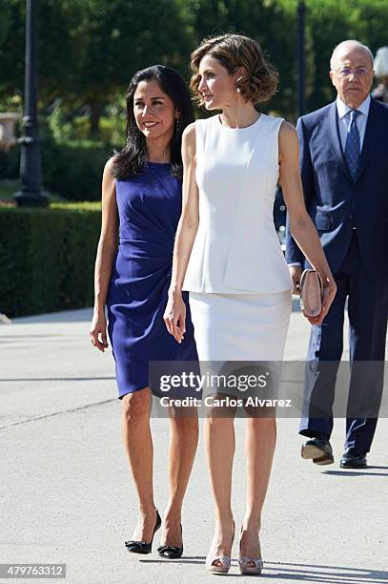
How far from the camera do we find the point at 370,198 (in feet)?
46.3

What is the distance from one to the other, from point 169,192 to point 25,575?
1.69m

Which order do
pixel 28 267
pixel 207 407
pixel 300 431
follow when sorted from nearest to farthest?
pixel 207 407
pixel 300 431
pixel 28 267

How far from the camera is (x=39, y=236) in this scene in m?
33.9

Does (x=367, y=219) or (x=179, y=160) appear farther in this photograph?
(x=367, y=219)

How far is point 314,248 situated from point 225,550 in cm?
113

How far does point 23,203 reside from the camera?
36.8 m

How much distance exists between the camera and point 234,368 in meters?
9.80

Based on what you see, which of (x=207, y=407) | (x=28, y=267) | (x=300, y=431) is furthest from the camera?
(x=28, y=267)

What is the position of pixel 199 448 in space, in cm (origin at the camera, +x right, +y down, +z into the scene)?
(3, 80, 1515)

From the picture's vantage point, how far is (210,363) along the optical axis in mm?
9852

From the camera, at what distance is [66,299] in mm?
35719

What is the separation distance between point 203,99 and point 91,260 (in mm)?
26579

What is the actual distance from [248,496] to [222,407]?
0.34 meters

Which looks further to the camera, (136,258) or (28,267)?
(28,267)

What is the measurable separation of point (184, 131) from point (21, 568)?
160 centimetres

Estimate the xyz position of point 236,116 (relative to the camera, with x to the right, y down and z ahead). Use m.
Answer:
(0.14, -0.59, 9.97)

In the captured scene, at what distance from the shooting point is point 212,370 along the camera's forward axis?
9.84m

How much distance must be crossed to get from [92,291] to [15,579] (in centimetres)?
2706

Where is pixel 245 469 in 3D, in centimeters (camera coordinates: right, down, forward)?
(24, 84, 1411)

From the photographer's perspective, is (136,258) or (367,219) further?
(367,219)

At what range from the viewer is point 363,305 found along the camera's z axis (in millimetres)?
14180

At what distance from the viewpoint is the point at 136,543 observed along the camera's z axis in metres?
10.5
